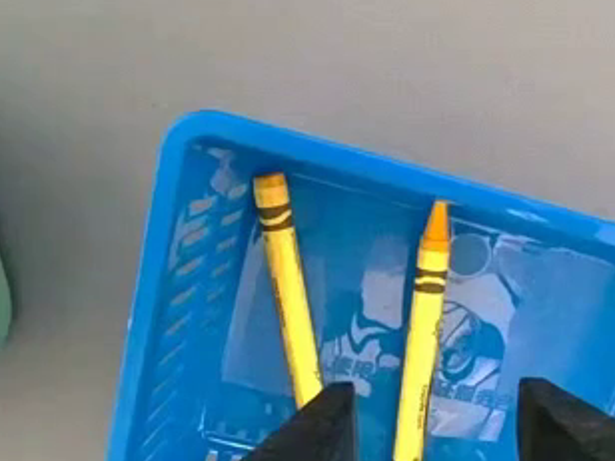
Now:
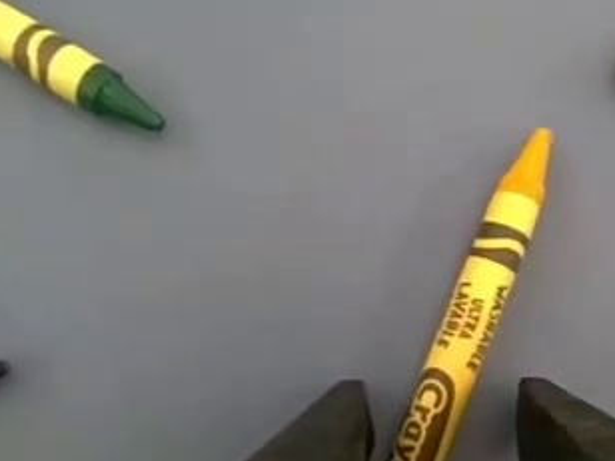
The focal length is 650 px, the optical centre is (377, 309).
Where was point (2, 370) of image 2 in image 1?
out of view
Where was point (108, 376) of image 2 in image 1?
out of view
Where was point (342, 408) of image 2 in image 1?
on the gripper
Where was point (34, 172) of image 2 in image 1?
out of view
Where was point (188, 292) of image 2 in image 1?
out of view
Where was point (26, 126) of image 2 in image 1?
out of view
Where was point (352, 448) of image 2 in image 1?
on the gripper
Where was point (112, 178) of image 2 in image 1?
out of view
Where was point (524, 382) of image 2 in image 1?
on the gripper
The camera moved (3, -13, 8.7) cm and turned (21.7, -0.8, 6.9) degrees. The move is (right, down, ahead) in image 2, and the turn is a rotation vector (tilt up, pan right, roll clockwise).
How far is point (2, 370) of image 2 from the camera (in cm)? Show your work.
Same point in image 1: out of view, so can't triangulate
Estimated depth ≈ 9.6 cm
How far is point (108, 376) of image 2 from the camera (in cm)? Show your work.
Same point in image 1: out of view, so can't triangulate
Estimated depth ≈ 9.9 cm
